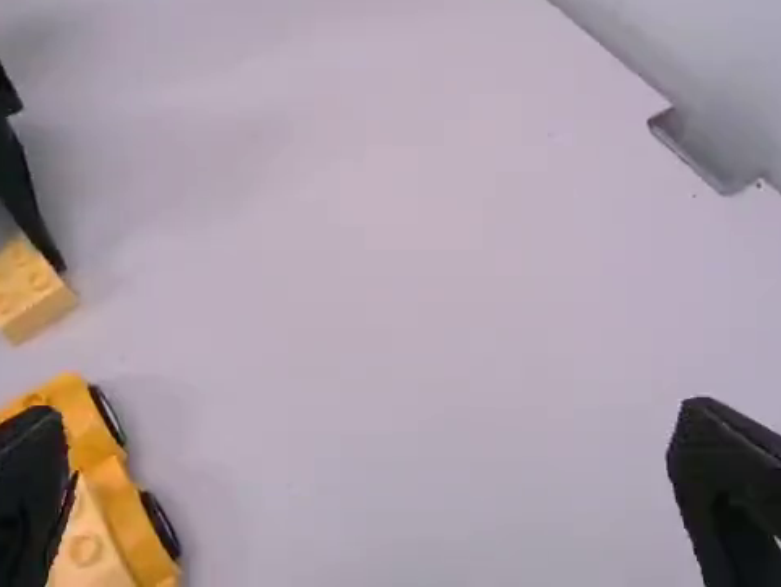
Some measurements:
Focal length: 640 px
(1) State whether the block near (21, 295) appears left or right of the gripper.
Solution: Left.
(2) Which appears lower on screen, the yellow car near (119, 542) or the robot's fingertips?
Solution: The yellow car near (119, 542).
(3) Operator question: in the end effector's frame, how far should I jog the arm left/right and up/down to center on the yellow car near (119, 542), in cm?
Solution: Left 8.2 centimetres, down 11.5 centimetres.
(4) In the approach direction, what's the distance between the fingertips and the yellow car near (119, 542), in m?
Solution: 0.066 metres.
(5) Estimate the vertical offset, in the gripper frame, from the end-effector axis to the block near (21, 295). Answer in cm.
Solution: Down 8.2 centimetres.
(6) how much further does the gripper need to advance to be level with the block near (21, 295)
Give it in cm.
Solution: 15.7 centimetres.
